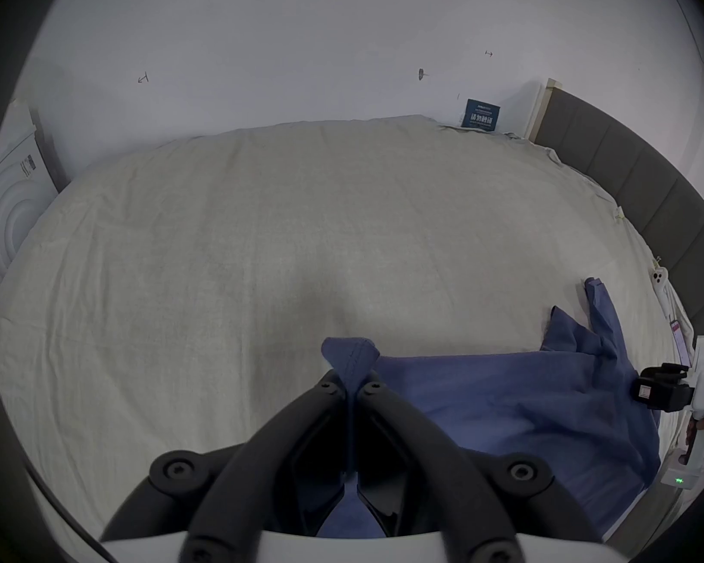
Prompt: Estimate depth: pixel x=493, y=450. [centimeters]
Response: Around 16.7 centimeters.

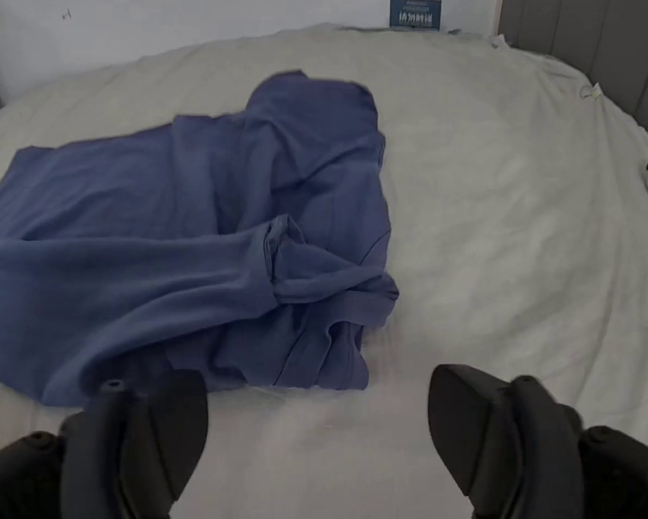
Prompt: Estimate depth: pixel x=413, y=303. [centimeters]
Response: Around 19.9 centimeters.

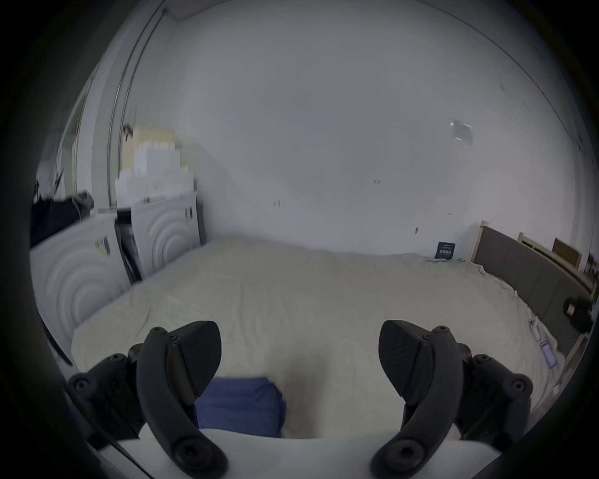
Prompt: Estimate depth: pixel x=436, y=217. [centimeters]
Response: Around 99.0 centimeters.

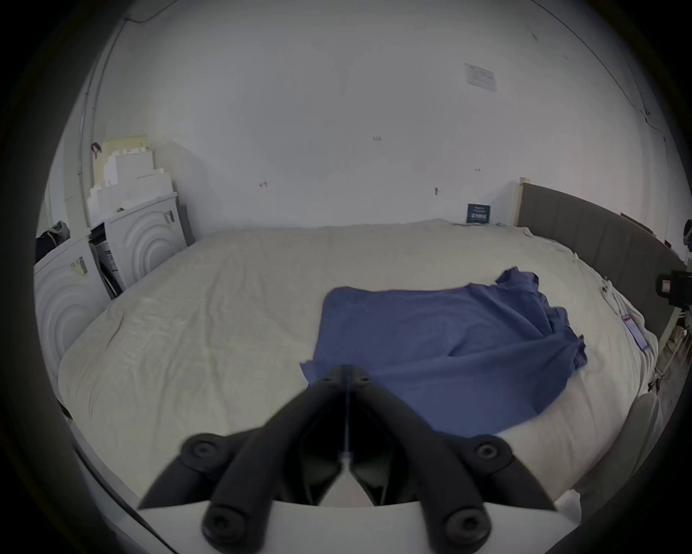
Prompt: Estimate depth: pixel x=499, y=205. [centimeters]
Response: Around 102.2 centimeters.

